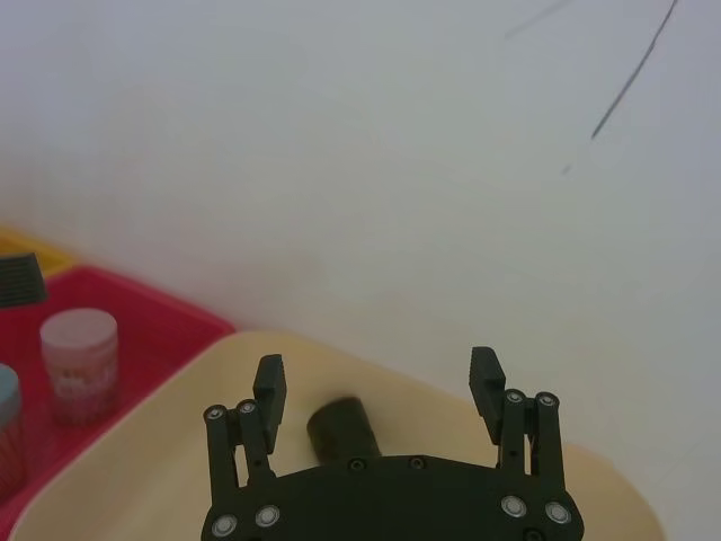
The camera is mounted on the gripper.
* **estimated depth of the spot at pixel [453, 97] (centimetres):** 29.8
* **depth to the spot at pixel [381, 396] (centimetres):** 37.7
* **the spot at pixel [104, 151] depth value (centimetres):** 40.3
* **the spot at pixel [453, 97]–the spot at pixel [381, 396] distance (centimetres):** 24.2
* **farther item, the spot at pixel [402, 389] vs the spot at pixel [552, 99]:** spot at pixel [402, 389]
